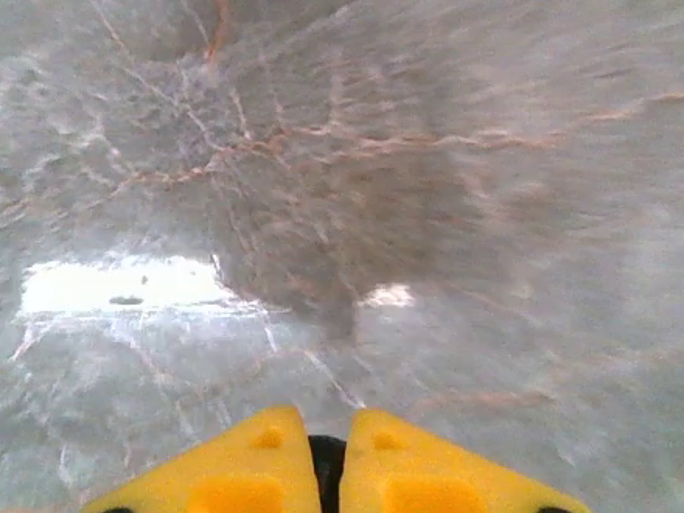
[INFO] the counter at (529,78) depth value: 9.2 cm
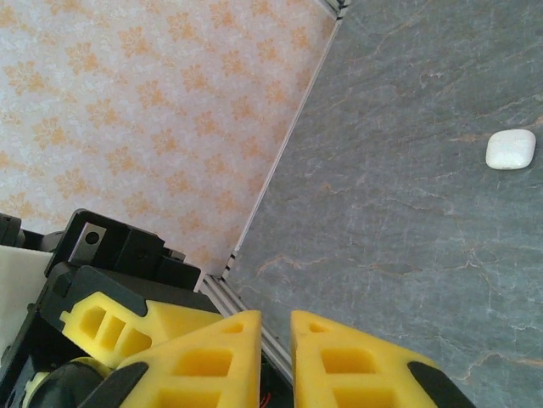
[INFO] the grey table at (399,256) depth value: 44.7 cm
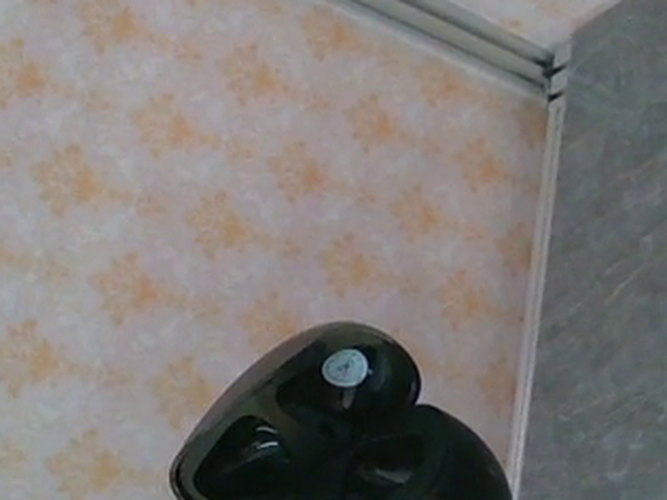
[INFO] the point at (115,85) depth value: 70.0 cm
